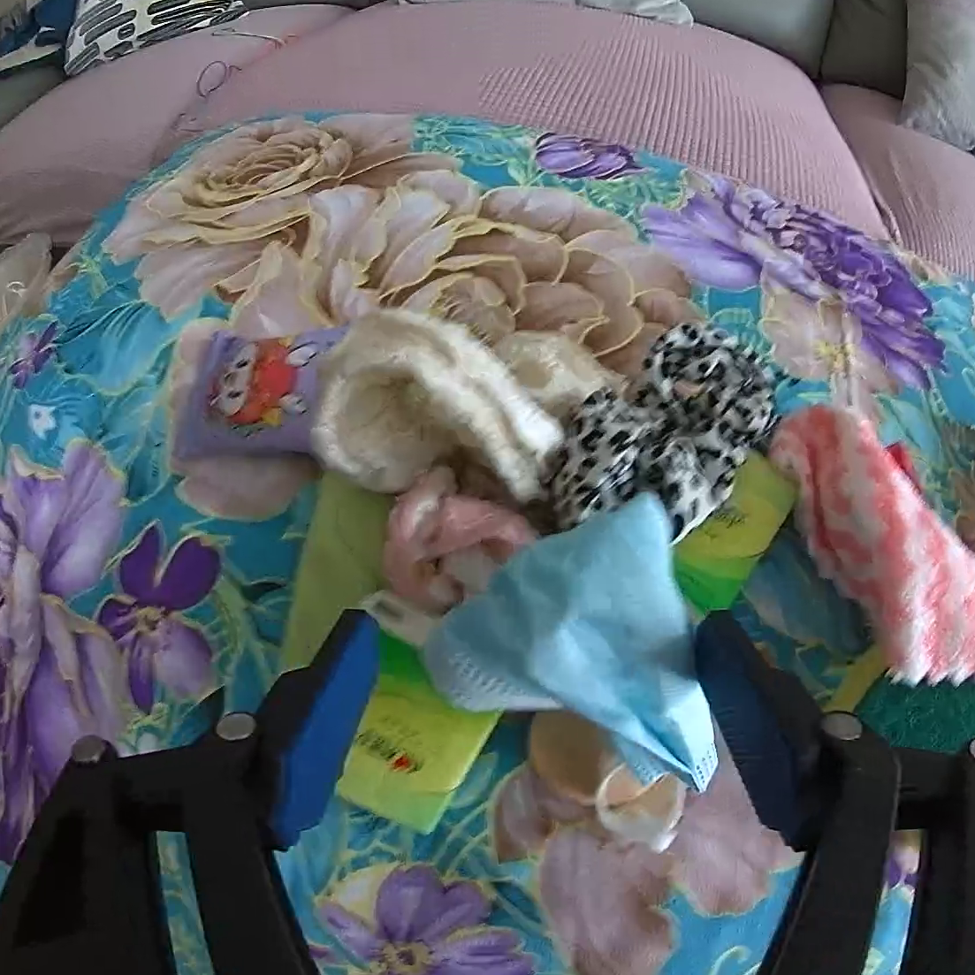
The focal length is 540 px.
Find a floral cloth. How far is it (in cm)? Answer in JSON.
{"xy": [72, 578], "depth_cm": 17.2}
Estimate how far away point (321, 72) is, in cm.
40.8
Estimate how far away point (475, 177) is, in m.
0.296
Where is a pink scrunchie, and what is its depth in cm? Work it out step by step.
Location: (445, 546)
Opposite edges: (390, 588), (486, 501)
Apparent size = √((486 − 390)² + (588 − 501)²) = 130 px
True size ≈ 3.9 cm
Distance from the camera = focal length × true size / apparent size = 540 × 3.9 / 130 = 16.2 cm
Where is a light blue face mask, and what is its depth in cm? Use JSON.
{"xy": [582, 626], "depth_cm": 9.8}
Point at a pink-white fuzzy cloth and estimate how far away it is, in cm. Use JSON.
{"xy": [940, 618], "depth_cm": 12.4}
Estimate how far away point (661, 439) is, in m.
0.161
